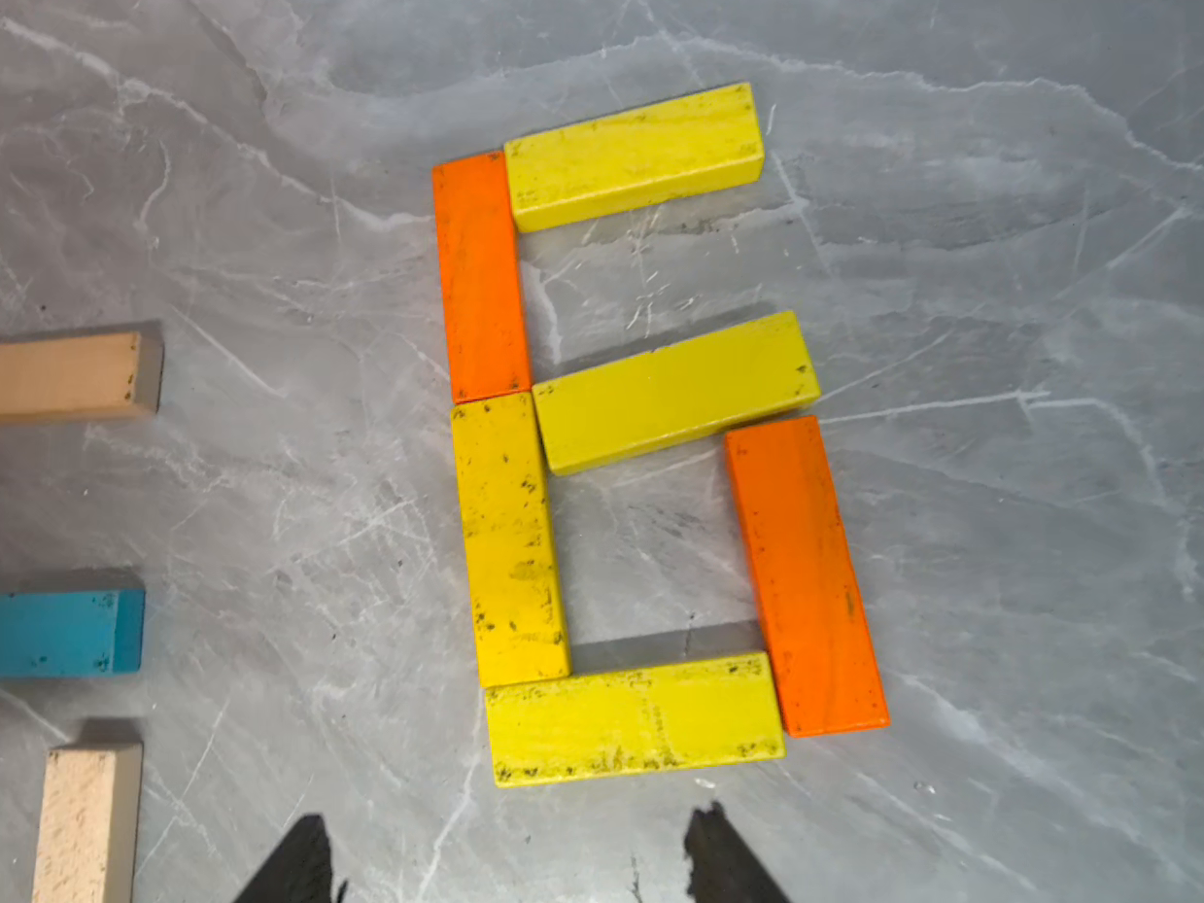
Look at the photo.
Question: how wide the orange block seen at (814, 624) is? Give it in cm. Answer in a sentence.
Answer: The span of the orange block seen at (814, 624) from edge to edge is 2.9 cm.

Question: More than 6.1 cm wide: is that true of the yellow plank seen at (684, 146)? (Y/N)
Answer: N

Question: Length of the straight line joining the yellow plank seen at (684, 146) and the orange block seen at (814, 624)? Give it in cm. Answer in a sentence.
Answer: As the crow flies, the yellow plank seen at (684, 146) to the orange block seen at (814, 624) is 15.8 cm.

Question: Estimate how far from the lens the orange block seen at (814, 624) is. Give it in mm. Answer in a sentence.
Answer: The camera is separated from the orange block seen at (814, 624) by 198 mm.

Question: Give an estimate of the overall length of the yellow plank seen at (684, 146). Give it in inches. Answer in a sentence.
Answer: The longest visible dimension of the yellow plank seen at (684, 146) is 3.5 in.

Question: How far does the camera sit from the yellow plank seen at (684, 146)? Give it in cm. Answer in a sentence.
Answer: The yellow plank seen at (684, 146) is at a depth of 23.2 cm.

